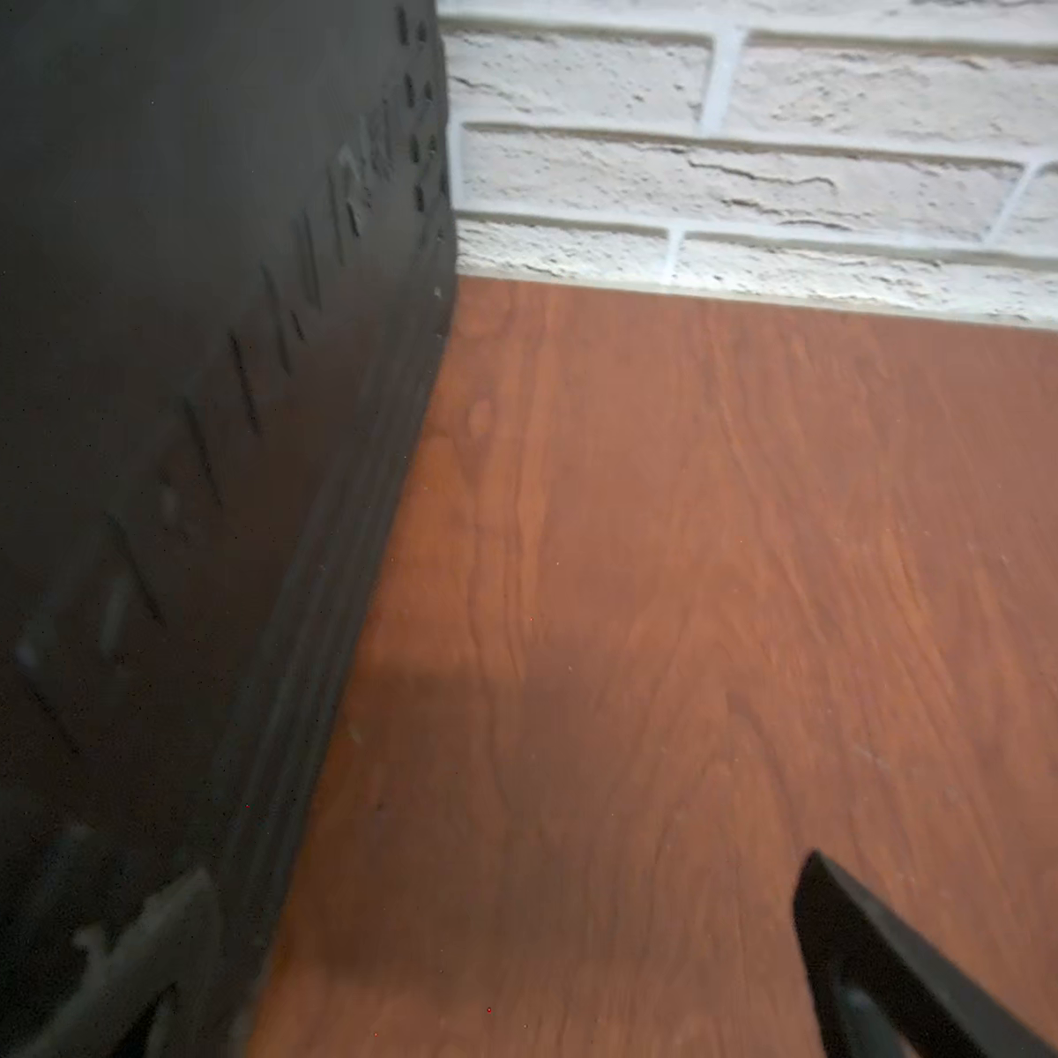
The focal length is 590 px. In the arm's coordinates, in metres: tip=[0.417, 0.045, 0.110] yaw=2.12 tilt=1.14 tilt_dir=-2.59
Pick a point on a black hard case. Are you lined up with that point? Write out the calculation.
Black hard case: at (43, 459)
Going straight down, the gripper lands at: (513, 957)
Error right in the image ≈ -0.059 m
Error up in the image ≈ 0.036 m
Image right, in the arm's axes = (cos(yaw), sin(yaw)) = (cos(2.12), sin(2.12)) = (-0.522, 0.853)
Image up, in the arm's axes = (-sin(yaw), cos(yaw)) = (-0.853, -0.522)
Move = error right × image right + error up × image up = -0.059 × (-0.522, 0.853) + 0.036 × (-0.853, -0.522) = (0.000, -0.069) m
Target = tip + move = (0.417, 0.045) + (0.000, -0.069) = (0.417, -0.024) m
Length of the move = √(0.000² + (-0.069)²) = 0.069 m
Lined up (within 0.02 m)? 0.069 ≥ 0.02, so no
